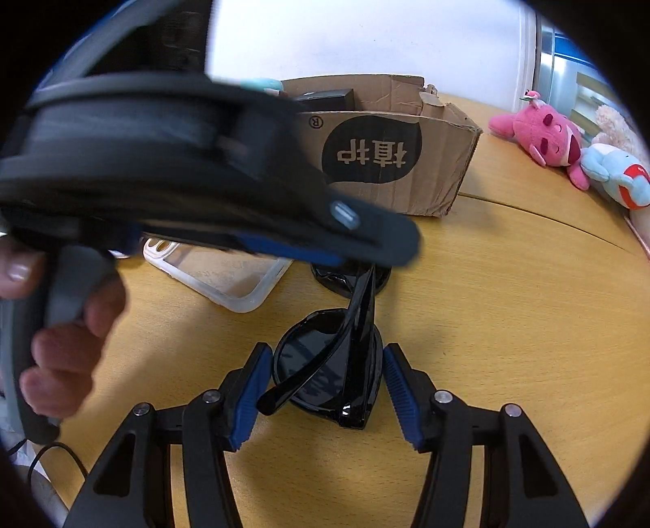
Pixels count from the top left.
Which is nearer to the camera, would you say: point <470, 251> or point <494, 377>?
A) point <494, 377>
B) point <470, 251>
A) point <494, 377>
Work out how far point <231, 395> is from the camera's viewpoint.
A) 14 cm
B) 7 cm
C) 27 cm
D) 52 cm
B) 7 cm
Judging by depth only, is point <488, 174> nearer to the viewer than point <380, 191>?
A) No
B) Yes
A) No
